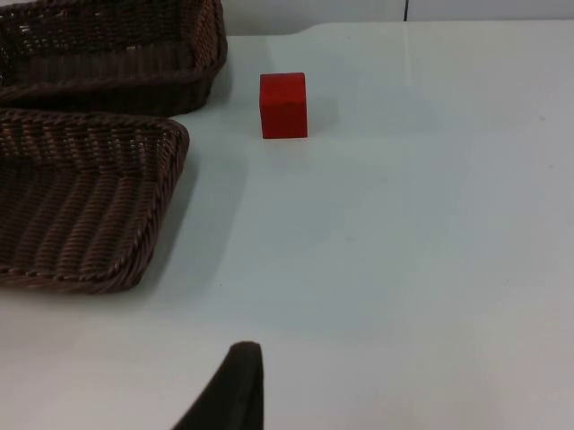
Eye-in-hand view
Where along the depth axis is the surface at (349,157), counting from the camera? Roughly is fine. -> roughly 57 cm
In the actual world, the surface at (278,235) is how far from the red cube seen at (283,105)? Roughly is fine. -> roughly 14 cm
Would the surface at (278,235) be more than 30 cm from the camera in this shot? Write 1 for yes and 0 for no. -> 1
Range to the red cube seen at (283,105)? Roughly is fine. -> roughly 56 cm
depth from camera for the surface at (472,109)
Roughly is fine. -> roughly 61 cm
